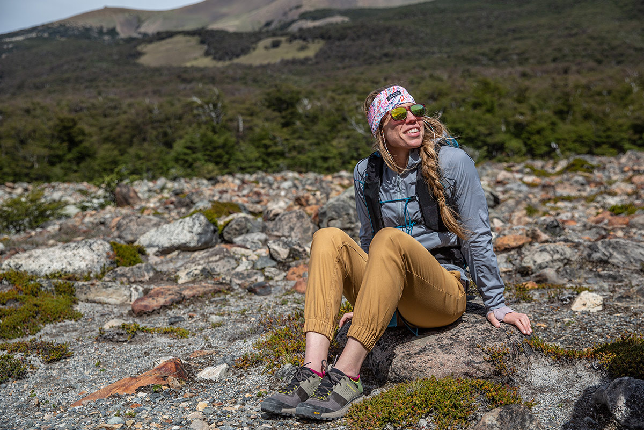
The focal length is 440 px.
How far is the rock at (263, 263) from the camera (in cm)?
687.9
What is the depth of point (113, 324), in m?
4.79
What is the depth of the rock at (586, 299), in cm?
408.6
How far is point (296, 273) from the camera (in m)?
6.31
